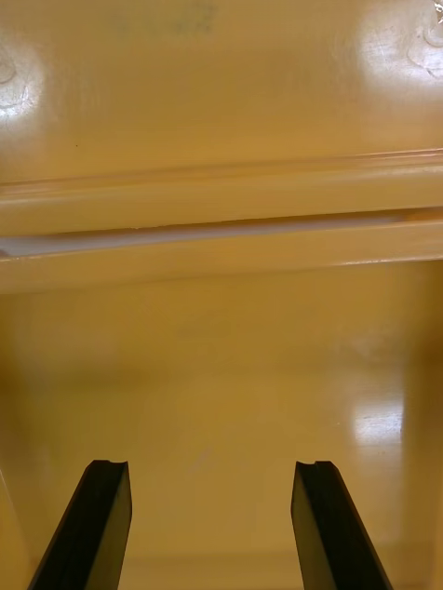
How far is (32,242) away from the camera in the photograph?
0.458 ft

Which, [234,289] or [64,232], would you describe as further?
[234,289]

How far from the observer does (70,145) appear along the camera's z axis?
0.599ft

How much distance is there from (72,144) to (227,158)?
0.079 meters

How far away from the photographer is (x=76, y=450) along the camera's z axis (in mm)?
242

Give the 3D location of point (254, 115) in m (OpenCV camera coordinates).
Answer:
(0.016, -0.087, 0.178)

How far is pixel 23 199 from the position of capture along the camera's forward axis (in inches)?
5.13

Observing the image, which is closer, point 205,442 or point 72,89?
point 72,89

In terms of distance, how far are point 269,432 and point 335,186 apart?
16.8 cm

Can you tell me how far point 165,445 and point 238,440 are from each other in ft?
0.159

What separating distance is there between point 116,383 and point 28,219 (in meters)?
0.125

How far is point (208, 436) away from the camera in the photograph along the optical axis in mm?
239

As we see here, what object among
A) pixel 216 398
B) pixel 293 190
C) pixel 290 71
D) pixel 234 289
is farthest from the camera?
pixel 216 398

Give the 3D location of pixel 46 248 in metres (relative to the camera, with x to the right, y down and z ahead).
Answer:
(-0.067, -0.018, 0.140)

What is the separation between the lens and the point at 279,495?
0.255m

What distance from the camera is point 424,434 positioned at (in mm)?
240

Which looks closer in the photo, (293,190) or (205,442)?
(293,190)

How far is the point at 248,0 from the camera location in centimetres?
16.3

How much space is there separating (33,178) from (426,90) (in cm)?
20.0

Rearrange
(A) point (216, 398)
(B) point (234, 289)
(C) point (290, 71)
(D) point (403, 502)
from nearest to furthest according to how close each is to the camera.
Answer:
(C) point (290, 71) → (B) point (234, 289) → (A) point (216, 398) → (D) point (403, 502)

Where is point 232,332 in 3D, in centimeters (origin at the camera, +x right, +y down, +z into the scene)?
(0.6, 2.2, 21.6)

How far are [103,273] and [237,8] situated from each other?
5.29 inches

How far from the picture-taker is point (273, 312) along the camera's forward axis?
21.2 centimetres
